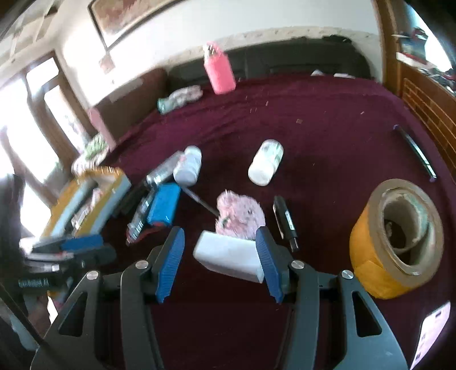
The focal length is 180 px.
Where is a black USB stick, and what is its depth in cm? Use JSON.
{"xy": [285, 221], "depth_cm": 16.6}
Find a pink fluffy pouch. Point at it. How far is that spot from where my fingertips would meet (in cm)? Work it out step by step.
Where the fingertips would meet: pixel (220, 235), depth ~ 12.9 cm
Pink fluffy pouch: pixel (240, 216), depth ~ 16.1 cm
Forward = object depth - fingertip depth = 16.1 - 12.9 = 3.2 cm
Right of the fingertips ~ 1.9 cm
Down from the fingertips ~ -0.9 cm
Straight-line distance = sqrt(forward**2 + right**2 + down**2) = sqrt(3.2**2 + 1.9**2 + (-0.9)**2) = 3.8 cm
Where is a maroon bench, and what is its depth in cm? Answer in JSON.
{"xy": [327, 148], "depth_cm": 22.5}
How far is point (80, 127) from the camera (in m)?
2.316
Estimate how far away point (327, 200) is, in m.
0.174
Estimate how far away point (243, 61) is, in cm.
116.9
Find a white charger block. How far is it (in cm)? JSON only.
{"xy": [230, 257], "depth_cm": 12.4}
